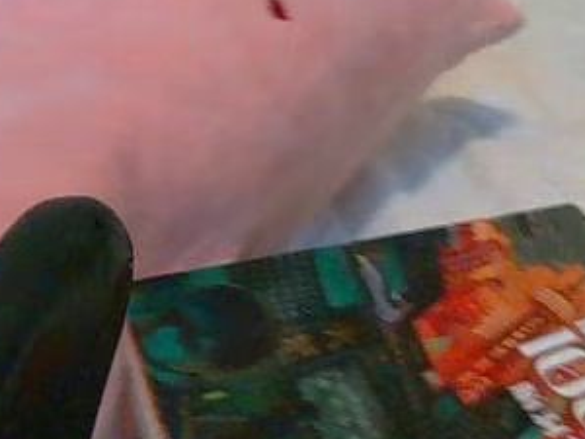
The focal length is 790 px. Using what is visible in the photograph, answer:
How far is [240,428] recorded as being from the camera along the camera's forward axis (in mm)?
218

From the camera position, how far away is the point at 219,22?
0.940 ft

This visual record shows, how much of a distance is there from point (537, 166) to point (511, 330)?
17.4 centimetres

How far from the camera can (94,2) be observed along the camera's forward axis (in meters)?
0.279

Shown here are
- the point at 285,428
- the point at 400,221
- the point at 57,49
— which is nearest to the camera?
the point at 285,428

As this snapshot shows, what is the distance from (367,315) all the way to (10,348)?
197 mm

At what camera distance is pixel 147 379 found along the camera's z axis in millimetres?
221

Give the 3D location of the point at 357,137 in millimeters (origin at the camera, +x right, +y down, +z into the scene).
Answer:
(27, -34, 330)

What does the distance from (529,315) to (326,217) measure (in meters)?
0.135

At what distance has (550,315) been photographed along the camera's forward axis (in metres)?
0.275

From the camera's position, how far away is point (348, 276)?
0.269 m

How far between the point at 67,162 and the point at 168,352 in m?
0.062

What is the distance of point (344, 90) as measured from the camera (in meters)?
0.312

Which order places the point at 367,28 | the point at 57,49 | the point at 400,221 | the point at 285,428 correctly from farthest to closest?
the point at 400,221
the point at 367,28
the point at 57,49
the point at 285,428

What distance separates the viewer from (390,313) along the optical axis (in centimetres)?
26.2

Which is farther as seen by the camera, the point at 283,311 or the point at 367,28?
the point at 367,28

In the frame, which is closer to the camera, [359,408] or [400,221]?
[359,408]

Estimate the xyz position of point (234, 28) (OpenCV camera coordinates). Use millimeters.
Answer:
(-21, -70, 288)

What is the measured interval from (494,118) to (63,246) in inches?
16.29

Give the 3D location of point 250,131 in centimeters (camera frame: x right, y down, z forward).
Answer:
(-1.4, -3.0, 27.4)

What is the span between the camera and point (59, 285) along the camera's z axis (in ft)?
0.266

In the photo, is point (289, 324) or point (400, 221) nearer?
point (289, 324)

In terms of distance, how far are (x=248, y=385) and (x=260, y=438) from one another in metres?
0.017
